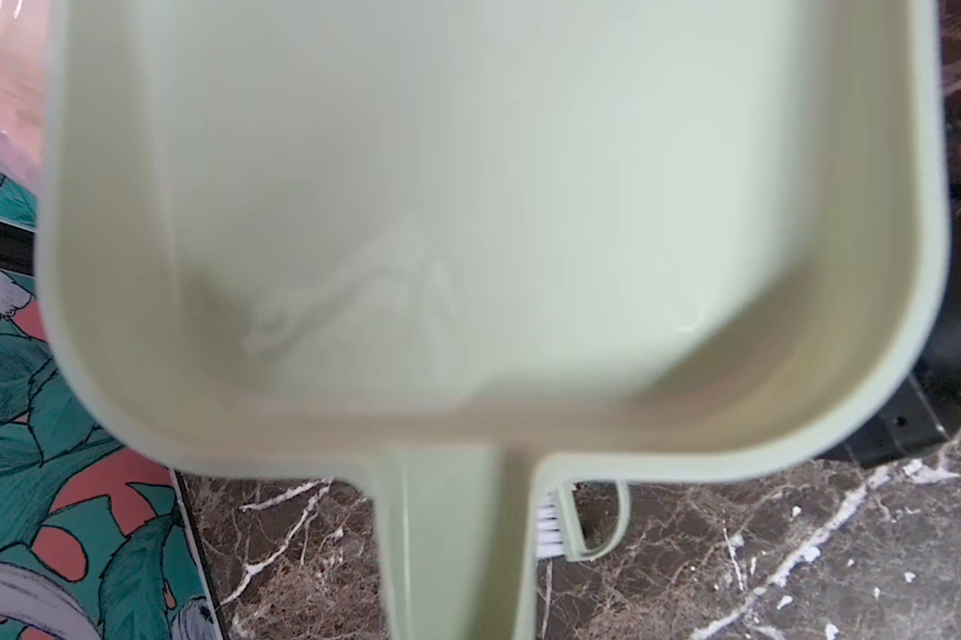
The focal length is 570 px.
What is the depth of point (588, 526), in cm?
35.2
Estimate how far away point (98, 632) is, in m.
0.438
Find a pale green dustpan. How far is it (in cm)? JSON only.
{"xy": [482, 163], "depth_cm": 8.6}
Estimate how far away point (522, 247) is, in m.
0.085
